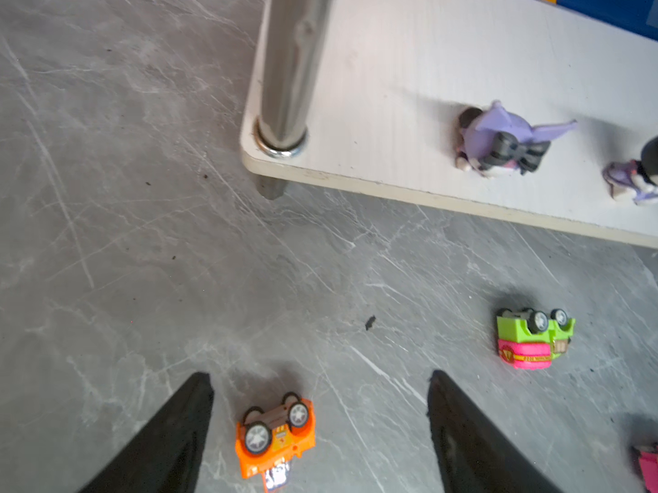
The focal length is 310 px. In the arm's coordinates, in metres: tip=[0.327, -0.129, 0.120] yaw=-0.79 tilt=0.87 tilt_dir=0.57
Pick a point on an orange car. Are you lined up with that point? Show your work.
Orange car: pixel (277, 433)
Going straight down, the gripper lands at: (275, 366)
Offset right in the picture ≈ -0.001 m
Offset up in the picture ≈ -0.027 m
Picture right, in the arm's axes = (cos(yaw), sin(yaw)) = (cos(-0.79), sin(-0.79)) = (0.704, -0.710)
Picture up, in the arm's axes = (-sin(yaw), cos(yaw)) = (0.710, 0.704)
Move = offset right × picture right + offset up × picture up = -0.001 × (0.704, -0.710) + (-0.027) × (0.710, 0.704) = (-0.020, -0.018) m
New position = tip + move = (0.327, -0.129) + (-0.020, -0.018) = (0.307, -0.147) m
Distance to move = √((-0.020)² + (-0.018)²) = 0.027 m
Lined up (within 0.02 m)? 0.027 ≥ 0.02, so no
